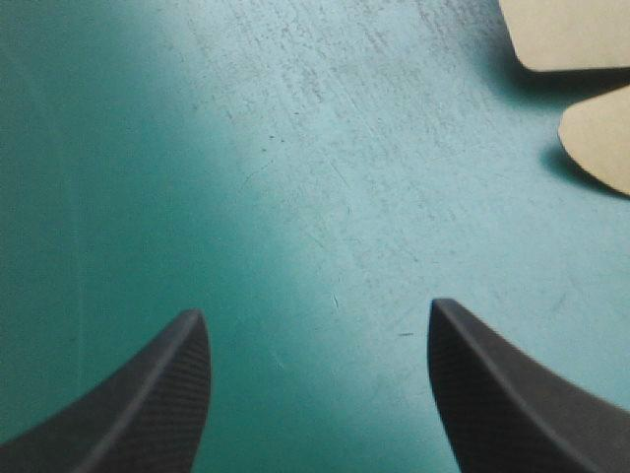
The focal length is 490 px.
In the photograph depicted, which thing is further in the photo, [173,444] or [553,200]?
[553,200]

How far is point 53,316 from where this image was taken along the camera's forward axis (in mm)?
368

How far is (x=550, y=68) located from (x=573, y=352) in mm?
203

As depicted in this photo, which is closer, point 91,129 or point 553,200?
point 553,200

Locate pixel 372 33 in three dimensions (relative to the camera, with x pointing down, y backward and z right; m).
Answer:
(-0.158, -0.431, 0.054)

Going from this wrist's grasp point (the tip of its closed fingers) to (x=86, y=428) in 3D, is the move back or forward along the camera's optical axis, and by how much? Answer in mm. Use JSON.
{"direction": "back", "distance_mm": 49}

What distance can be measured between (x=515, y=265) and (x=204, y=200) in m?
0.235

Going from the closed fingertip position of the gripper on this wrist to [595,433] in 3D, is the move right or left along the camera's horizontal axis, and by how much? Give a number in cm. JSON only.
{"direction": "right", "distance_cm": 3.5}

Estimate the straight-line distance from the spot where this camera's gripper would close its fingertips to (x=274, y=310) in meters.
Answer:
0.229

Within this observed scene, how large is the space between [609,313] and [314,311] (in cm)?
18.8

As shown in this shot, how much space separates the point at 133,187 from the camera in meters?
0.403

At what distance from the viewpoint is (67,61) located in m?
0.475

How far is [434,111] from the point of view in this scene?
1.274 feet

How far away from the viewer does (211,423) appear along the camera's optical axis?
1.050 ft

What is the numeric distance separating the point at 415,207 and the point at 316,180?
7.9 cm

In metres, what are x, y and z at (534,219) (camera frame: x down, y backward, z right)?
(0.005, -0.340, 0.155)

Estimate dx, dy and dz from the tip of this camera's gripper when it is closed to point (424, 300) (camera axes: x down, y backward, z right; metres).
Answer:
(0.028, -0.211, 0.075)

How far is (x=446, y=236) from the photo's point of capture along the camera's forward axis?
0.346 m

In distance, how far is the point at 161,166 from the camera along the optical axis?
0.408 meters

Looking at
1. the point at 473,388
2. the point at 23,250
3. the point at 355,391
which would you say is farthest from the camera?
the point at 23,250

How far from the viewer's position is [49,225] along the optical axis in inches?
15.79

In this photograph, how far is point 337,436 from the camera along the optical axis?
1.003 ft

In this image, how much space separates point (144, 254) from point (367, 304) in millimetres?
176

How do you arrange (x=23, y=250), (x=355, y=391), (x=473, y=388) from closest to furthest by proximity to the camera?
1. (x=473, y=388)
2. (x=355, y=391)
3. (x=23, y=250)

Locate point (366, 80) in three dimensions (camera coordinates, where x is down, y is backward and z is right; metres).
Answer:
(-0.111, -0.411, 0.047)

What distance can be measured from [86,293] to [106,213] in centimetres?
6.6

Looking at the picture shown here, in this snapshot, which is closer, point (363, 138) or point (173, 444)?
point (173, 444)
